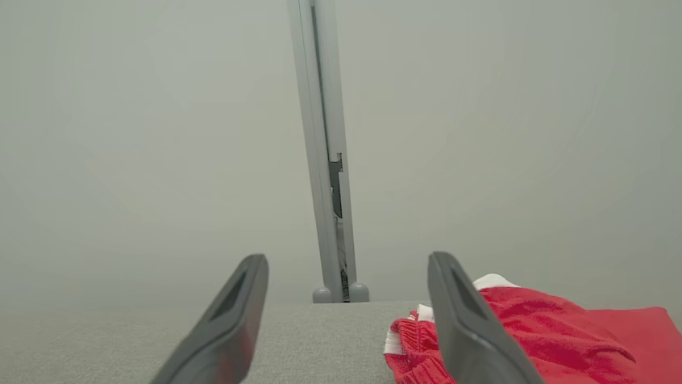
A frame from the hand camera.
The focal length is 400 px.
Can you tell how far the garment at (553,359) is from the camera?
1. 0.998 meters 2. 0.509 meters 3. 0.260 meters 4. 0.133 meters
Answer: 3
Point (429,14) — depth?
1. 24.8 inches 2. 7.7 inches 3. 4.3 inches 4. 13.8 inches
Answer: 1
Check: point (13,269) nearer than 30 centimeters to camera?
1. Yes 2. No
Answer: 2
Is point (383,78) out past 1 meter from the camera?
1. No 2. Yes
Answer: 1
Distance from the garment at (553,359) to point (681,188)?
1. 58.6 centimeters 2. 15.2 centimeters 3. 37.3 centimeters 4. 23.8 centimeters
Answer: 1
